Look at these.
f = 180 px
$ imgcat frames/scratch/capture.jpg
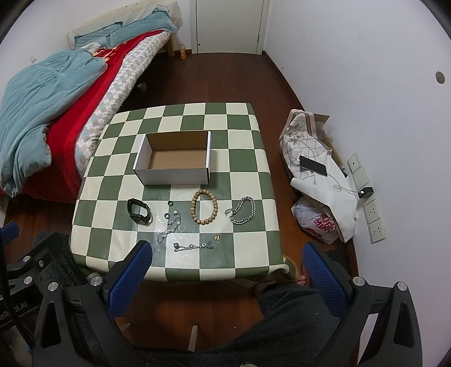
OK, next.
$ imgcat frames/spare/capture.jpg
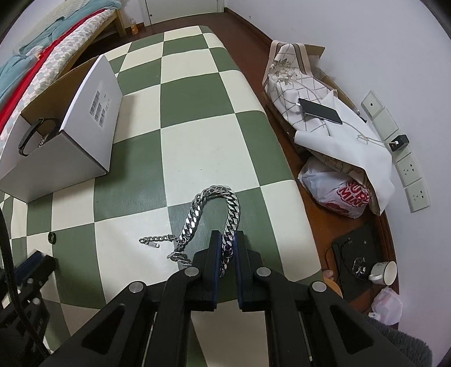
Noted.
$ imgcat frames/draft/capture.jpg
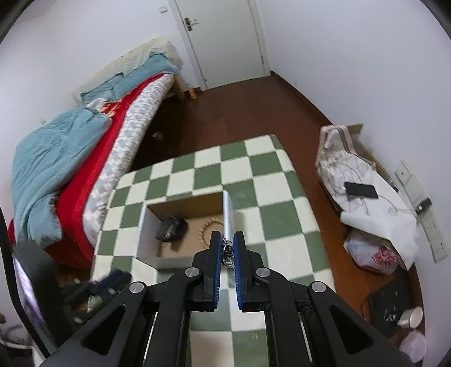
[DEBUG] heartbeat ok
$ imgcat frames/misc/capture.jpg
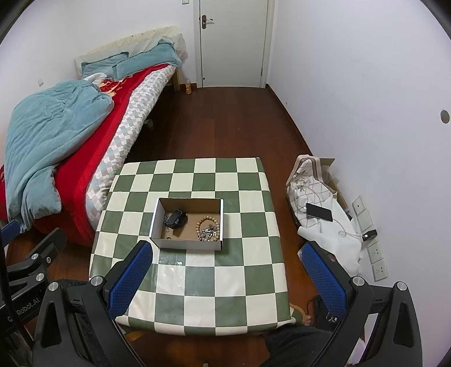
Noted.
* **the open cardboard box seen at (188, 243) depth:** 416mm
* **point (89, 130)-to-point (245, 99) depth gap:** 1279mm
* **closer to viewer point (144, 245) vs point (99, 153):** Point (144, 245)
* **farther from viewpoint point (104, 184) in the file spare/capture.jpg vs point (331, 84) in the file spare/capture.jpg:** Point (331, 84) in the file spare/capture.jpg
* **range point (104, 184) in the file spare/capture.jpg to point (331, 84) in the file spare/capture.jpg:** 811mm
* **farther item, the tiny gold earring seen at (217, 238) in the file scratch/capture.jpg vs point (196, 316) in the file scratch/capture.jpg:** Point (196, 316) in the file scratch/capture.jpg
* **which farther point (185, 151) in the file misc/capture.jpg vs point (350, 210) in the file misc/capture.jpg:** Point (185, 151) in the file misc/capture.jpg
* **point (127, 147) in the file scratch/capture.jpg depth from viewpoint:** 511mm
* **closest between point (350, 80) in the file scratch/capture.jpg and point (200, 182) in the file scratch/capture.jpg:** Point (200, 182) in the file scratch/capture.jpg
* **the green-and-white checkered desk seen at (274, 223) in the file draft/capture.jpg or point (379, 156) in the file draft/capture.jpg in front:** The green-and-white checkered desk seen at (274, 223) in the file draft/capture.jpg
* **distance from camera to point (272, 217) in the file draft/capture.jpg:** 349mm
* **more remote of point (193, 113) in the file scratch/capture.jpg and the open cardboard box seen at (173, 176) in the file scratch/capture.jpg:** Point (193, 113) in the file scratch/capture.jpg
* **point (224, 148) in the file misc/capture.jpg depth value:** 1396mm
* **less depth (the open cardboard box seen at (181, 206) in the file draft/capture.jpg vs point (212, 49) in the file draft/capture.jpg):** The open cardboard box seen at (181, 206) in the file draft/capture.jpg
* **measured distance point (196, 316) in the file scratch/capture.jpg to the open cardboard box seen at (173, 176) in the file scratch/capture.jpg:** 629mm
